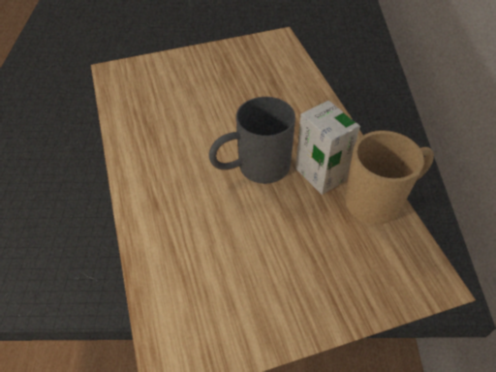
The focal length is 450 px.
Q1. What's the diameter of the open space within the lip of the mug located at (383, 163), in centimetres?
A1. 7.0 centimetres.

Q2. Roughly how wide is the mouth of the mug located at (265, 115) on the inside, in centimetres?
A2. 6.9 centimetres.

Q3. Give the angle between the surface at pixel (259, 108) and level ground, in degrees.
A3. 90°.

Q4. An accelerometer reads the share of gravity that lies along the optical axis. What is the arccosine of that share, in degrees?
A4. 39°.

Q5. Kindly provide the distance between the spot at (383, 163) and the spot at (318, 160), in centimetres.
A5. 8.5 centimetres.

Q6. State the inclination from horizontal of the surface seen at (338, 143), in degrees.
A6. 89°.

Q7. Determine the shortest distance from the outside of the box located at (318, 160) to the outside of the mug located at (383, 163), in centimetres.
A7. 0.7 centimetres.

